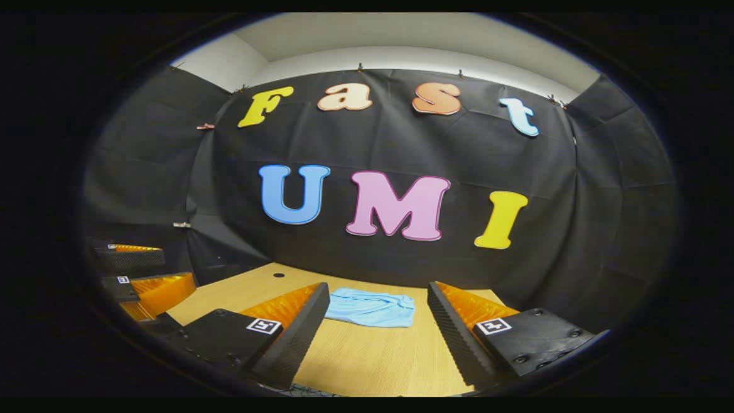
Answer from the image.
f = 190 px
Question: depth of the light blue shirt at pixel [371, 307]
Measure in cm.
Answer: Close to 64.4 cm.

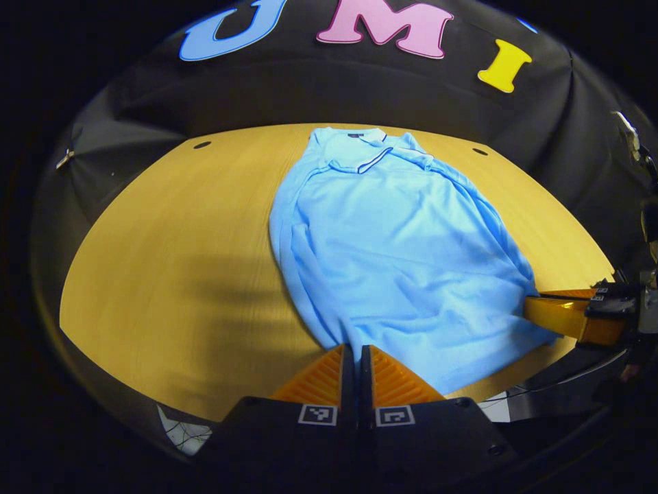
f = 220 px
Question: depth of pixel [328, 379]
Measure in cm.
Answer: Close to 9.3 cm.

